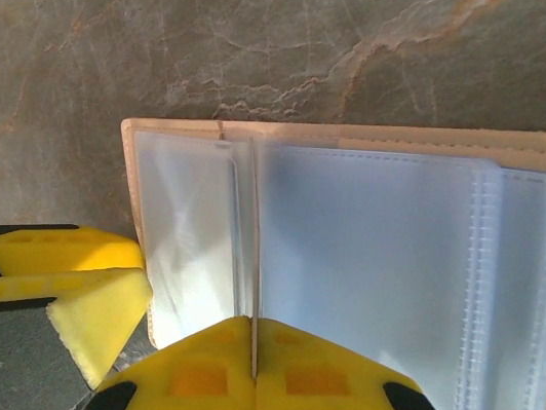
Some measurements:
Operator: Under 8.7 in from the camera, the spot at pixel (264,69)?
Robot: yes
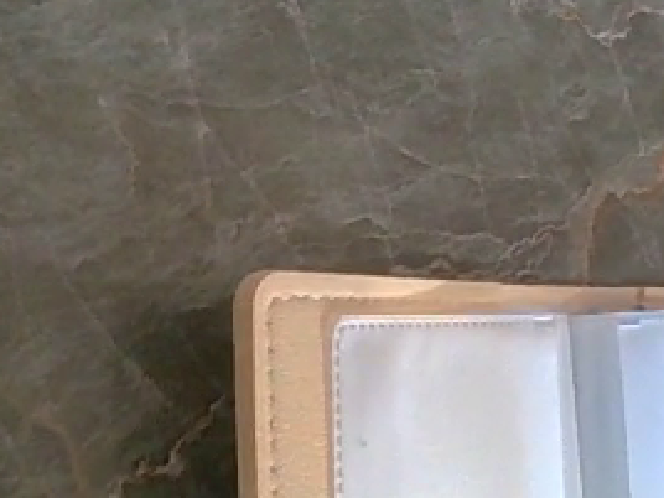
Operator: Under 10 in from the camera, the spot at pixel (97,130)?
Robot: yes
